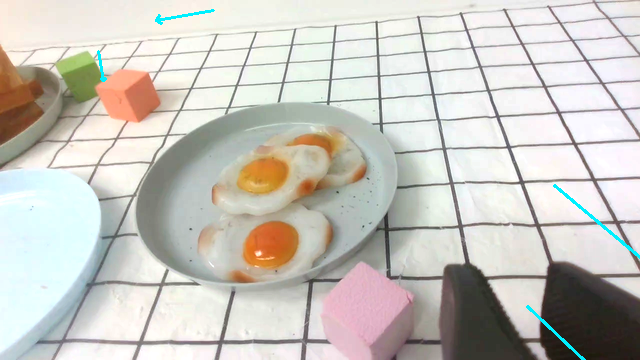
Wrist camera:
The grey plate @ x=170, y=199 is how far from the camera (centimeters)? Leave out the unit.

34.3

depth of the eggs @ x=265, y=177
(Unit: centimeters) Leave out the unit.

32.5

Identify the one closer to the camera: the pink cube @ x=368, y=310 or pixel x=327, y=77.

pink cube @ x=368, y=310

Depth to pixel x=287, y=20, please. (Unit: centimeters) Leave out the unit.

55.1

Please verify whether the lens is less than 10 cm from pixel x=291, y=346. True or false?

false

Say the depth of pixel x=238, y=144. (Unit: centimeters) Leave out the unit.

38.5

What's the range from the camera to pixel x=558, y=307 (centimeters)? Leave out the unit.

10.5

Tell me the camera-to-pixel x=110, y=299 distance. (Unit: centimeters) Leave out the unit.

28.5

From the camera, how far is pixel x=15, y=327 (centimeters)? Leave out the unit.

27.6

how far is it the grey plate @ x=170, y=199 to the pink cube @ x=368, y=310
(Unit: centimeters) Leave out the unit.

19.1

